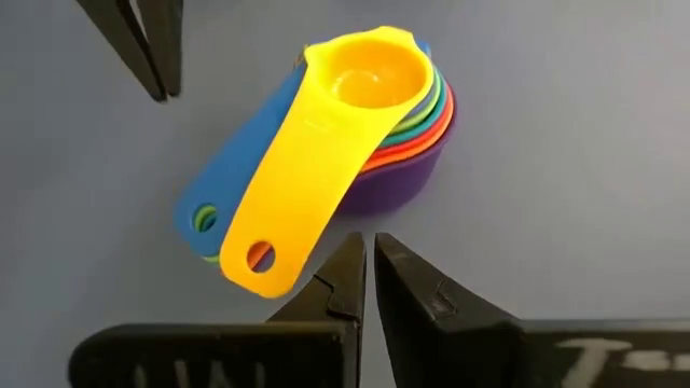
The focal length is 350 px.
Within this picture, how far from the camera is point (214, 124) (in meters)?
0.240

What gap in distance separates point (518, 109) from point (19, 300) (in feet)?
1.046

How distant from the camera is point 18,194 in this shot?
0.681ft

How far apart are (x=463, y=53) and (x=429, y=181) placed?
134 millimetres

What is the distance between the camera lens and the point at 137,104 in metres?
0.251

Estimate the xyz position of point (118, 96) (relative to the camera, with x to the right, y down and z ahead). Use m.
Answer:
(-0.162, -0.071, 0.254)

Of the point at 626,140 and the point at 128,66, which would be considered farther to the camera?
the point at 626,140

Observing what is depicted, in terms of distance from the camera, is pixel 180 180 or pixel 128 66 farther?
pixel 180 180

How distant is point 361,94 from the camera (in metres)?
0.156

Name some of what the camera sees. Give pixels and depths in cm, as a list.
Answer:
- yellow cup (367,80): 16.0 cm

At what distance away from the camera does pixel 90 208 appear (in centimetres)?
20.3

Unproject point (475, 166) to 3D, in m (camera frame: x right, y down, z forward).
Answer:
(0.086, -0.018, 0.223)

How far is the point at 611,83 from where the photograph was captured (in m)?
0.268

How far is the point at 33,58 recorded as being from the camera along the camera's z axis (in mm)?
277

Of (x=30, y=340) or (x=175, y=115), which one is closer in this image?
(x=30, y=340)

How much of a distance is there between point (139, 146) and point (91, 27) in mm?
157

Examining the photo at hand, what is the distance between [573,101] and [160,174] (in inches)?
11.44

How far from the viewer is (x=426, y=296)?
2.69 inches
